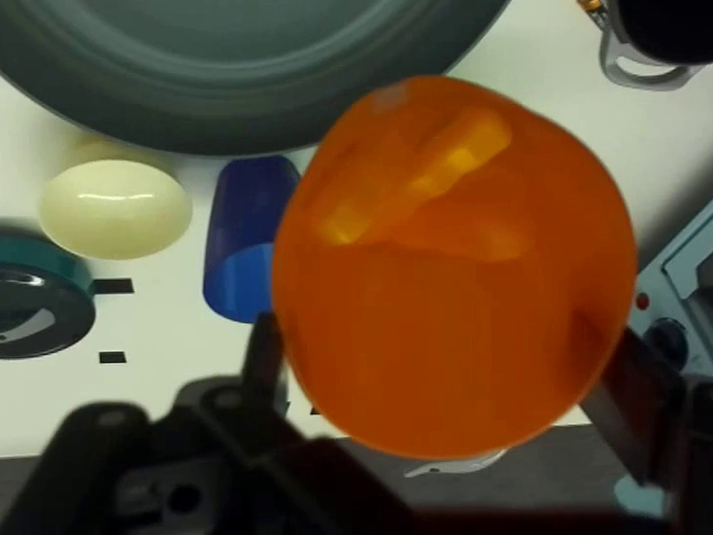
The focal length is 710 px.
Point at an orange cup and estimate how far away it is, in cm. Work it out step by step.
Location: (446, 321)
Opposite edges: (362, 442), (538, 114)
Size in pixels = √((538 - 362)² + (442 - 114)²) = 372 px
Real size ≈ 7.9 cm
Distance from the camera = focal length · real size / size in pixels = 710 · 7.9 / 372 = 15.1 cm
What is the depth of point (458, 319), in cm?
16.3
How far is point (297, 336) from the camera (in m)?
0.151
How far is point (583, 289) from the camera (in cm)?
15.2
